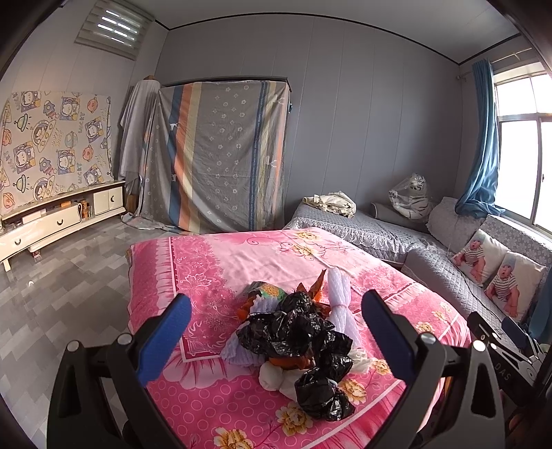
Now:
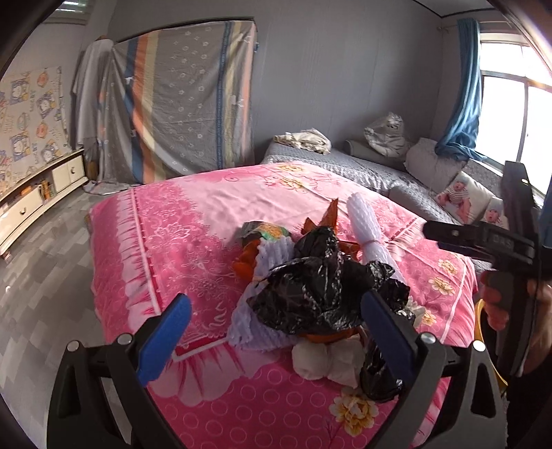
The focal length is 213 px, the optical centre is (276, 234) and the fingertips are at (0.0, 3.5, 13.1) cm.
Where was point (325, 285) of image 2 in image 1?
[278, 327]
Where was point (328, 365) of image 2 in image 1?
[279, 382]
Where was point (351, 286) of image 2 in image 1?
[300, 333]
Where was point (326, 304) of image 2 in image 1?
[277, 338]
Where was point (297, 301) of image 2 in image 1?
[259, 333]
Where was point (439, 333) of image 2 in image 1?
[390, 382]
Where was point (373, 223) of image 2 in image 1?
[343, 292]
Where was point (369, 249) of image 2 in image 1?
[333, 311]
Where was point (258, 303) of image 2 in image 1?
[240, 333]
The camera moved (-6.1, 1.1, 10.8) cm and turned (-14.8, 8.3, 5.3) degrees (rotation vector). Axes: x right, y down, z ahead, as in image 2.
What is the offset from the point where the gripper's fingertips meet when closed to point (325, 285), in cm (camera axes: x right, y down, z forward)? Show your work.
Match in image 1: (278, 327)
Lens distortion: small
With the camera's turn undone = (278, 327) rotated by (14.8, -8.3, -5.3) degrees = (253, 268)
Shift in x = 253 - 325 = -72 px
Pixels from centre = 253 - 276 = -23 px
Depth = (focal length · move right - pixels from centre · move ahead) / shift = (213 · (-6.1) - (-23) · 10.8) / (-72) = (-1299.3 - (-248.4)) / (-72) = -1050.9 / (-72) = 14.6 cm
Right of the camera = (x - centre x) · depth / focal length = (325 - 276) · 14.6 / 213 = 3.4 cm
Down from the camera = (y - centre y) · depth / focal length = (285 - 234) · 14.6 / 213 = 3.5 cm
From the fingertips = (right, down, depth) - fingertips = (3.4, 3.5, 14.6) - (0.0, 3.5, 13.1) = (3.4, 0.0, 1.5) cm
Between the fingers? maybe
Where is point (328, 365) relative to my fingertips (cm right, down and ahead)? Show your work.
Match in image 1: (279, 382)
Lens distortion: large, but it has little effect on this depth
With the camera's turn undone = (279, 382) rotated by (14.8, -8.3, -5.3) degrees = (259, 312)
Shift in x = 259 - 328 = -69 px
Pixels from centre = 259 - 276 = -17 px
Depth = (focal length · move right - pixels from centre · move ahead) / shift = (213 · (-6.1) - (-17) · 10.8) / (-69) = (-1299.3 - (-183.6)) / (-69) = -1115.7 / (-69) = 16.2 cm
Right of the camera ≈ 4.6 cm
Down from the camera ≈ 11.8 cm
From the fingertips = (right, down, depth) - fingertips = (4.6, 11.8, 16.2) - (0.0, 3.5, 13.1) = (4.6, 8.3, 3.1) cm
Between the fingers? no
